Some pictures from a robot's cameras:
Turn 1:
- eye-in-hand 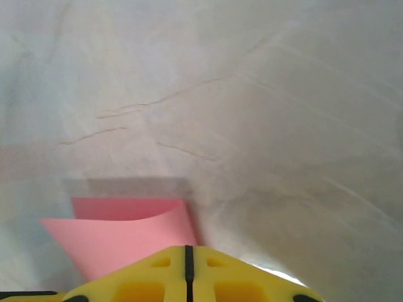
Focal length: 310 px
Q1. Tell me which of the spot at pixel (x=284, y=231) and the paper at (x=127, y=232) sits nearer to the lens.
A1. the spot at pixel (x=284, y=231)

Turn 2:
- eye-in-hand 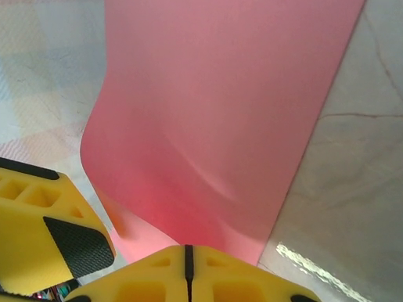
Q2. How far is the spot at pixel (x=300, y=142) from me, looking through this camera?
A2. approx. 3 in

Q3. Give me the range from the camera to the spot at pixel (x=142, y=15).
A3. approx. 4 in

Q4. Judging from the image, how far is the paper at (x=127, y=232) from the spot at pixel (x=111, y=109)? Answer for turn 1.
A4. approx. 2 in

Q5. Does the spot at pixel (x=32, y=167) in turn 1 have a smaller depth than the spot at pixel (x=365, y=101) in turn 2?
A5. no

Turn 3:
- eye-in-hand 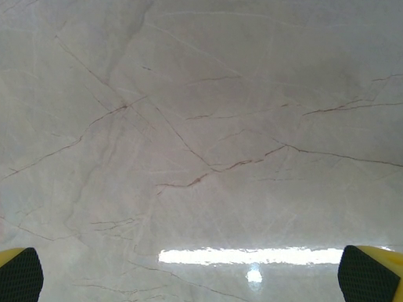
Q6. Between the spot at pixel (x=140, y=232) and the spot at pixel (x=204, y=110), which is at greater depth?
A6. the spot at pixel (x=140, y=232)

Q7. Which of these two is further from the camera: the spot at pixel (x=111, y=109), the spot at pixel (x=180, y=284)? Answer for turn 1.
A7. the spot at pixel (x=111, y=109)

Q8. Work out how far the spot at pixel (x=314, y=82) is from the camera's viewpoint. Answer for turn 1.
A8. approx. 3 in

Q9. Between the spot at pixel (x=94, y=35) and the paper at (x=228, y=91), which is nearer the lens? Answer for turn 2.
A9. the paper at (x=228, y=91)

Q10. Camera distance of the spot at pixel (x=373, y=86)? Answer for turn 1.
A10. approx. 3 in

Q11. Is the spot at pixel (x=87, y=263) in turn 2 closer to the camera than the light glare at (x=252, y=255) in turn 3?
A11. yes

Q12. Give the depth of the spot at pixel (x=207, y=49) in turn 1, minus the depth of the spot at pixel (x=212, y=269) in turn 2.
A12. 1 in

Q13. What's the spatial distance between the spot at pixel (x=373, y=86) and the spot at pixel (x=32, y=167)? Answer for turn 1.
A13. approx. 8 in

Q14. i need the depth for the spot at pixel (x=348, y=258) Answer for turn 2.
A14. approx. 3 in

